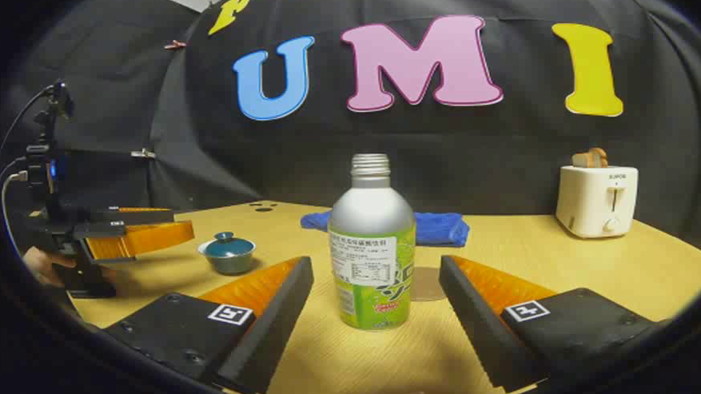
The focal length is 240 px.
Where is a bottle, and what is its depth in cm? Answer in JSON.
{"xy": [372, 249], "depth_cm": 17.2}
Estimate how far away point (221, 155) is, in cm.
69.0
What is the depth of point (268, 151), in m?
0.69
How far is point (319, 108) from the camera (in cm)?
60.3
